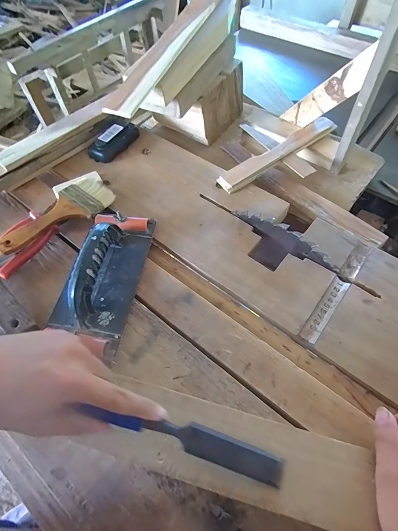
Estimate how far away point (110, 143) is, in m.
0.539
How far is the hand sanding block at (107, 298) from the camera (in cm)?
38.0
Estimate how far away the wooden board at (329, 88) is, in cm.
49.8
